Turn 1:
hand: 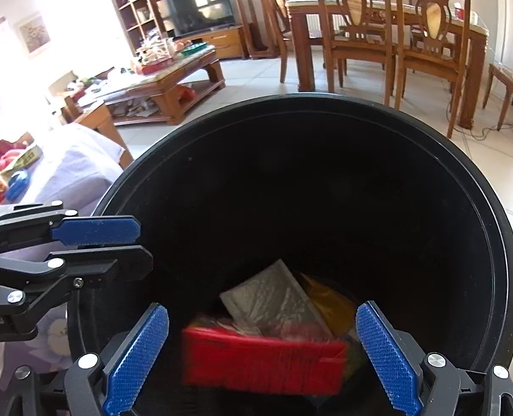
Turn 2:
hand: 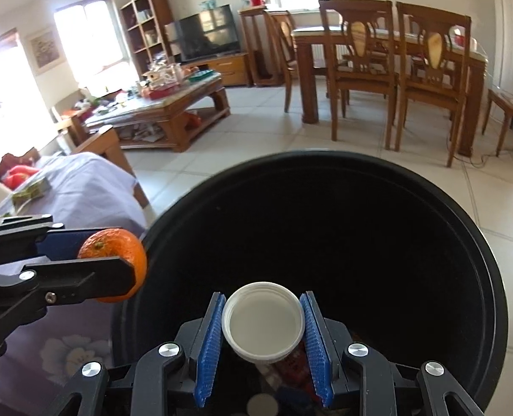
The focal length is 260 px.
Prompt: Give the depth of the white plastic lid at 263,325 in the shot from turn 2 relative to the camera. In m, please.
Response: 0.10

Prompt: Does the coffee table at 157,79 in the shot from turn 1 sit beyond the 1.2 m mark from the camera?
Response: yes

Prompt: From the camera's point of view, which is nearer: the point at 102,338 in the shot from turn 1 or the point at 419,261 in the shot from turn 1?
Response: point at 102,338 in the shot from turn 1

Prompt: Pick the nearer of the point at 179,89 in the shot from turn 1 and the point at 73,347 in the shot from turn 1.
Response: point at 73,347 in the shot from turn 1

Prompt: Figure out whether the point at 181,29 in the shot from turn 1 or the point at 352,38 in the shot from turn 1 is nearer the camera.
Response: point at 352,38 in the shot from turn 1

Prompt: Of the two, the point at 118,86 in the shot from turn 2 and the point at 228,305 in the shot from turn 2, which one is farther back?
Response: point at 118,86 in the shot from turn 2

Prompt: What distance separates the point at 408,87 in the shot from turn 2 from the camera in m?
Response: 1.34

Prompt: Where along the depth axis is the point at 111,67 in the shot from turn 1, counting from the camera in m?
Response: 2.75

